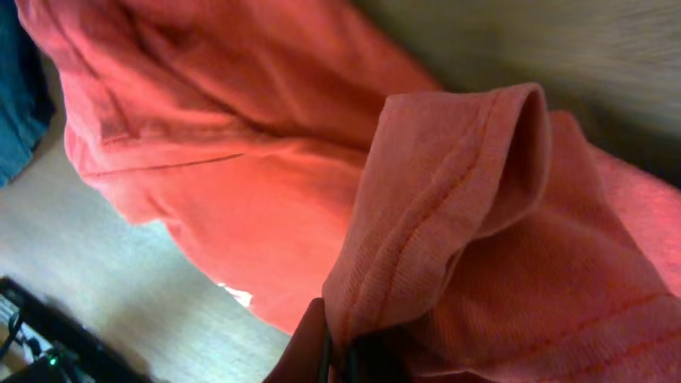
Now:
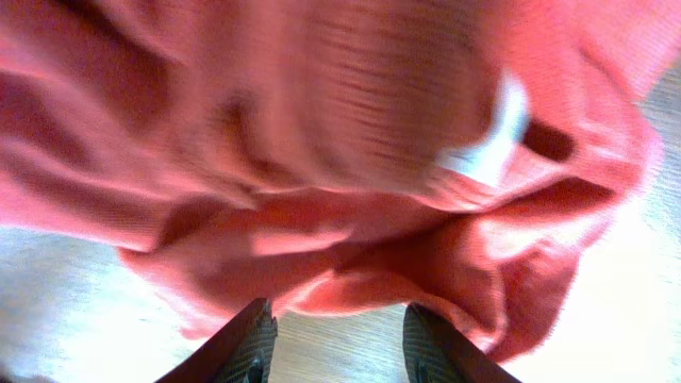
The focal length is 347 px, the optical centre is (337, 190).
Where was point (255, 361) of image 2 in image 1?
on the gripper
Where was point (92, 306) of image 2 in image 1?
[200, 339]
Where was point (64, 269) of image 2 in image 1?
[188, 310]
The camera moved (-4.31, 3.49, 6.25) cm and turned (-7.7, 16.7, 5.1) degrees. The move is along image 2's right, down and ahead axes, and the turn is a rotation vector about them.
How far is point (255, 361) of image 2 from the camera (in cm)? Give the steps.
In image 1: it moves with the camera, so can't triangulate
Depth ≈ 8.0 cm
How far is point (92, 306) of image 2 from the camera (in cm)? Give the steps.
In image 1: (200, 339)
Lens distortion: small
Corrected for the turn = (200, 339) rotated by (7.7, -16.7, -5.1) degrees = (91, 324)
Parallax in y = 324 − 306 = 18 px
Pixels from centre = 324 − 190 = 134 px
Depth = (focal length × move down − pixels from centre × move ahead) ÷ parallax = (347 × 3.49 − 134 × 6.25) ÷ 18 = (1211.03 − 837.5) ÷ 18 = 373.53 ÷ 18 = 20.8 cm
